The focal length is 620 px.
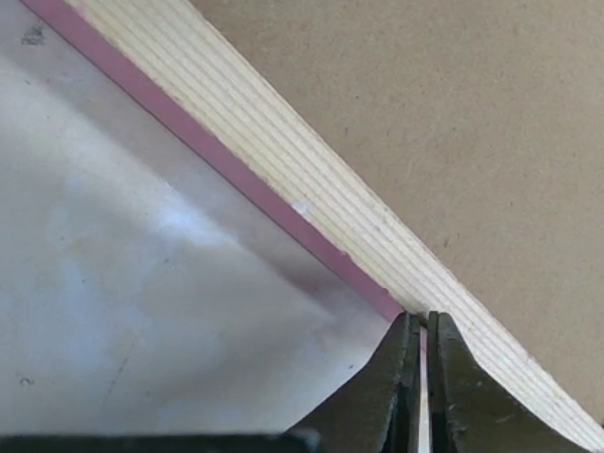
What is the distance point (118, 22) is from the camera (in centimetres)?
11.5

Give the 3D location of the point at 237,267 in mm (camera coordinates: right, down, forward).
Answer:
(-14, 9, 145)

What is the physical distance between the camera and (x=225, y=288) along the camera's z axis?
144mm

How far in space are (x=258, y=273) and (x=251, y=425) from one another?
36 millimetres

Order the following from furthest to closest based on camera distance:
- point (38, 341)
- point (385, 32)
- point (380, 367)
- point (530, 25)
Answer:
point (530, 25), point (385, 32), point (38, 341), point (380, 367)

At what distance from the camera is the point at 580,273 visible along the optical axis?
0.192 metres

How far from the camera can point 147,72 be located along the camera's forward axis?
0.388 ft

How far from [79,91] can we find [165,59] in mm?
19

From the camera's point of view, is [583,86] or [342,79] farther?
[583,86]

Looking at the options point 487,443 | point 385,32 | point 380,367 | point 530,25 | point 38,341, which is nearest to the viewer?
point 487,443

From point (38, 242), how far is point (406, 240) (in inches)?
2.96

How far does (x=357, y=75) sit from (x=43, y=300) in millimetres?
82

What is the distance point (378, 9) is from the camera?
14.9 centimetres

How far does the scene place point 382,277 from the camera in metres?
0.143

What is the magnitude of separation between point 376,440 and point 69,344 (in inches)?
3.04

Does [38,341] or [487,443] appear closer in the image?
[487,443]

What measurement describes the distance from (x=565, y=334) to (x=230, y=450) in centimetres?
18.2

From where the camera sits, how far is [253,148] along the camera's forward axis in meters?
0.127

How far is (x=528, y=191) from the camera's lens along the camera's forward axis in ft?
0.583

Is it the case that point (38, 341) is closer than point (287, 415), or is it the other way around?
point (38, 341)

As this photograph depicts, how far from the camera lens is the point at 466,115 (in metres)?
0.164

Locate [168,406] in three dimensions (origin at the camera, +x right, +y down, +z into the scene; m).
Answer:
(-0.028, 0.039, 0.141)

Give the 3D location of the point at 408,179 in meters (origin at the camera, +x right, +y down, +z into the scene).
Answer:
(0.027, -0.012, 0.158)
